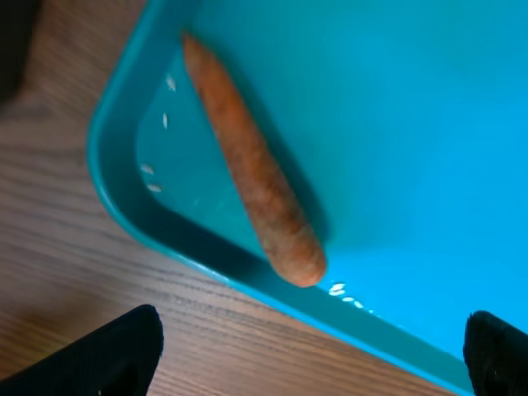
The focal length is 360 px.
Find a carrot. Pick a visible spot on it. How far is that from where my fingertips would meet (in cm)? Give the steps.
Where the fingertips would meet: at (311, 325), depth ~ 9.5 cm
Carrot: at (287, 238), depth ~ 16.3 cm
Forward = object depth - fingertip depth = 16.3 - 9.5 = 6.8 cm
Right of the fingertips ~ -1.1 cm
Down from the fingertips ~ -1.6 cm
Straight-line distance = sqrt(forward**2 + right**2 + down**2) = sqrt(6.8**2 + (-1.1)**2 + (-1.6)**2) = 7.1 cm
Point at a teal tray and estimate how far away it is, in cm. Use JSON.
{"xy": [459, 114], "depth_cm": 17.4}
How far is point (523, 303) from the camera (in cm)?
22.9
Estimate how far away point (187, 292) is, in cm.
20.1
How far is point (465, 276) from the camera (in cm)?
21.5
